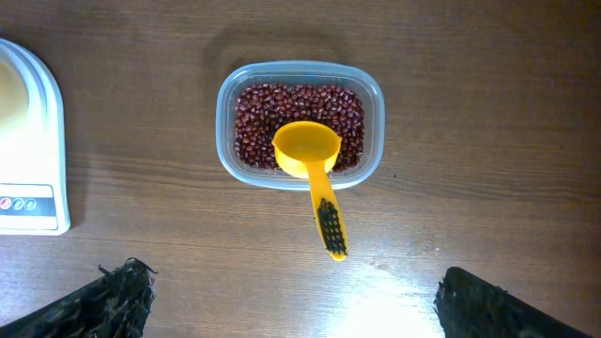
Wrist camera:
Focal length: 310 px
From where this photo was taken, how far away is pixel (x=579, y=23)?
About 35.8 cm
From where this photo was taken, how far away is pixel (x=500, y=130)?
About 36.4 cm
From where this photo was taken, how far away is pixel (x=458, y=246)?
About 37.2 cm
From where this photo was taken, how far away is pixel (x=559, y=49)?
About 35.9 cm
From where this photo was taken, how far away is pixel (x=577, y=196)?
About 36.9 cm
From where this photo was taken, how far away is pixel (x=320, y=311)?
About 37.7 cm
